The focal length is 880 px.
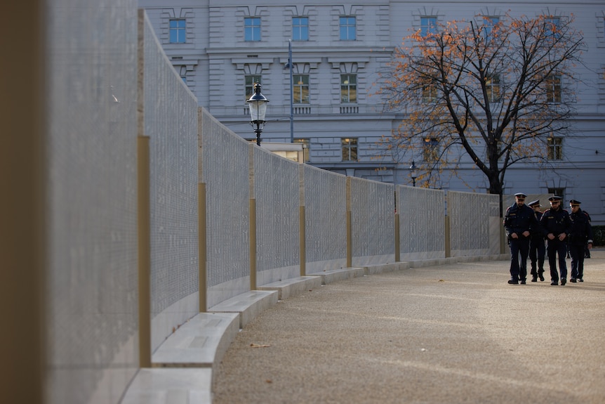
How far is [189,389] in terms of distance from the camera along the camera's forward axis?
4.66 meters

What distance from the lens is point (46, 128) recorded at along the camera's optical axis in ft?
9.20

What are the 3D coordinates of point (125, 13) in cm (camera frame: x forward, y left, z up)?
(494, 99, 106)

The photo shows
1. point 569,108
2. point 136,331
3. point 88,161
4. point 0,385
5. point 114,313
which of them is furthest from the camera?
point 569,108

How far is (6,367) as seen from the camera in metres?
2.64

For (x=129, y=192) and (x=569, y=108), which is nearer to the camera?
(x=129, y=192)

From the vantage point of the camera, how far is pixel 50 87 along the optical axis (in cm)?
285

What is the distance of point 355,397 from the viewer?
5.45 meters

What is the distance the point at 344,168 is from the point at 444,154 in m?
6.28

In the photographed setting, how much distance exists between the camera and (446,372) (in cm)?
639

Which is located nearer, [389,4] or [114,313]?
[114,313]

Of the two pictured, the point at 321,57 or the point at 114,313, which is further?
the point at 321,57

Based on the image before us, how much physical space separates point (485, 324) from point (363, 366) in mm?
3522

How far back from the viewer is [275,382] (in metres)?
5.99

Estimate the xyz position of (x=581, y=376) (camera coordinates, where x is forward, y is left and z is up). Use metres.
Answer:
(6.22, -1.98, -1.24)

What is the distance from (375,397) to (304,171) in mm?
11203

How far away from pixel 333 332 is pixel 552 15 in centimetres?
4863

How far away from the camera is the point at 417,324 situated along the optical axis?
9766mm

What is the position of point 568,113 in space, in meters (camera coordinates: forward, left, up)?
(37.72, -11.42, 3.80)

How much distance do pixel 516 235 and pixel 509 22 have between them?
38.3 meters

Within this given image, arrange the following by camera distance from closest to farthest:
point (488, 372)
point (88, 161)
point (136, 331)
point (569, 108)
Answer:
1. point (88, 161)
2. point (136, 331)
3. point (488, 372)
4. point (569, 108)

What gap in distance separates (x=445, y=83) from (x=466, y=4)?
1890 centimetres

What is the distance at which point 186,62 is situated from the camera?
51812mm
